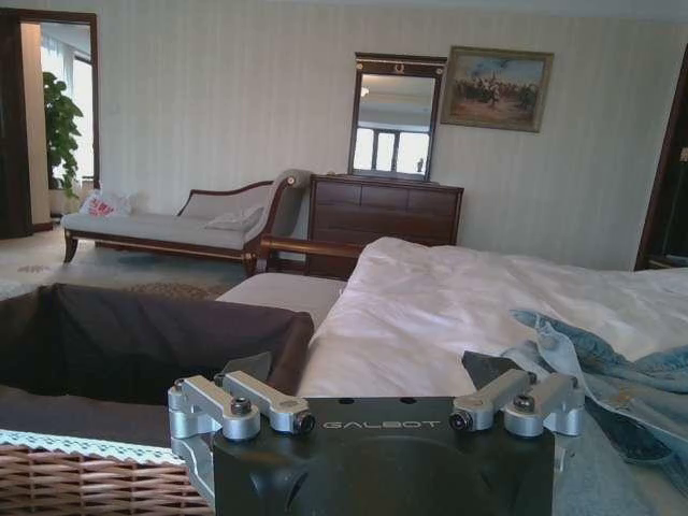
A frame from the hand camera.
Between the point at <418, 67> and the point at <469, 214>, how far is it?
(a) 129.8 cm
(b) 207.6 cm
(a)

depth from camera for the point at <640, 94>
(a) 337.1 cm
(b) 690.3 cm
(a)

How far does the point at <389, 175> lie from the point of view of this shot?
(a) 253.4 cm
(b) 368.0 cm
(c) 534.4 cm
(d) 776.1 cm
(b)

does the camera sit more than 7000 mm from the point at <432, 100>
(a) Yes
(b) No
(b)

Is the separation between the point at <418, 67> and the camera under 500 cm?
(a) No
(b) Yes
(b)

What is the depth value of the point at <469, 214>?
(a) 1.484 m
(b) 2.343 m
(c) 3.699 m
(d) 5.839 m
(c)

